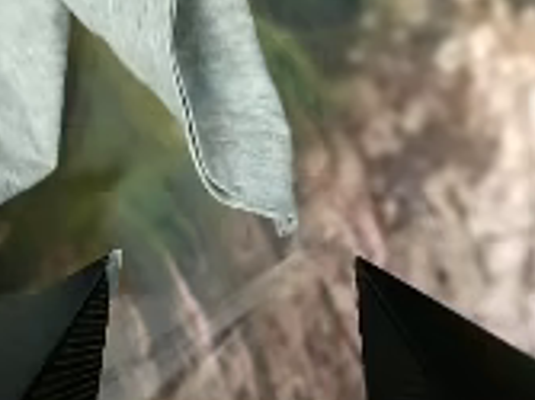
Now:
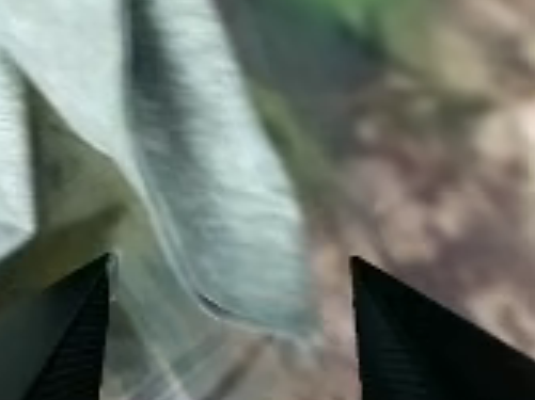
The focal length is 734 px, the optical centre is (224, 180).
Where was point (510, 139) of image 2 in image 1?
[459, 56]
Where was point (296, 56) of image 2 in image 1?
[304, 0]
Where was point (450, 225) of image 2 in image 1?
[412, 125]
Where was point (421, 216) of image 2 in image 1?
[391, 119]
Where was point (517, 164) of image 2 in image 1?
[463, 74]
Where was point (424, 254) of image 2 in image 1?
[391, 149]
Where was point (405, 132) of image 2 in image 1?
[384, 55]
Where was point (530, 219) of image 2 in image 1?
[470, 114]
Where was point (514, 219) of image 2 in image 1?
[459, 115]
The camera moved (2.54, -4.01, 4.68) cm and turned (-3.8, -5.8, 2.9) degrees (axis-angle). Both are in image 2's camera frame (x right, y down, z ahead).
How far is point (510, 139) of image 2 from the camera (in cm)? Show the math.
Match in image 1: (459, 56)
Lens distortion: small
Corrected for the turn = (459, 56) rotated by (3.8, 5.8, -2.9) degrees = (540, -15)
Parallax in y = -15 - 139 = -154 px
Pixels from centre = -15 - 180 = -195 px
Depth = (focal length * move down - pixels from centre * move ahead) / parallax = (734 * (-4.01) - (-195) * 4.68) / (-154) = (-2943.34 - (-912.6)) / (-154) = -2030.74 / (-154) = 13.2 cm
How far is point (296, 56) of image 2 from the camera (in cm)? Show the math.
Match in image 1: (304, 0)
Lens distortion: small
Corrected for the turn = (304, 0) rotated by (3.8, 5.8, -2.9) degrees = (372, -62)
Parallax in y = -62 - 56 = -118 px
Pixels from centre = -62 - 180 = -242 px
Depth = (focal length * move down - pixels from centre * move ahead) / parallax = (734 * (-4.01) - (-242) * 4.68) / (-118) = (-2943.34 - (-1132.56)) / (-118) = -1810.78 / (-118) = 15.3 cm
